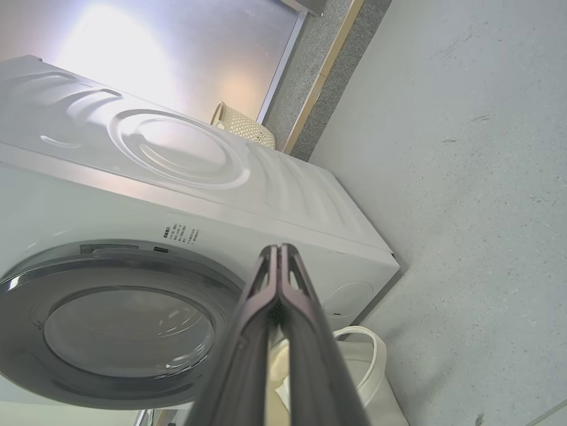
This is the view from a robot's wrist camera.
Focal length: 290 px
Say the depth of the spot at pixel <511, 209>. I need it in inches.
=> 18.9
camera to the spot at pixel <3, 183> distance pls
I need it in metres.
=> 0.339
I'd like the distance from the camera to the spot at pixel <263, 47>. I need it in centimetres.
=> 125.2
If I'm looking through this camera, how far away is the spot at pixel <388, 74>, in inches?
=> 34.7
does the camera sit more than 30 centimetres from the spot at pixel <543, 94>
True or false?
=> True
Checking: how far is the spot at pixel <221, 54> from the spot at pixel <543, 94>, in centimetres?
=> 112.5
